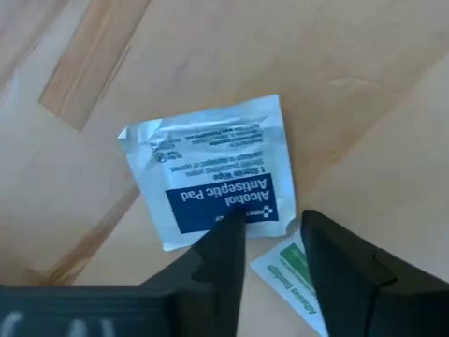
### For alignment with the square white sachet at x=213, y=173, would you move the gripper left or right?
left

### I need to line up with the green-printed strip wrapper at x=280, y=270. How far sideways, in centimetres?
right by 0.1

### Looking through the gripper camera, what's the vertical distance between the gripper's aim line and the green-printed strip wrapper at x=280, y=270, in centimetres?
down by 2.1

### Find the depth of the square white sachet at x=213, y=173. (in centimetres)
10.3

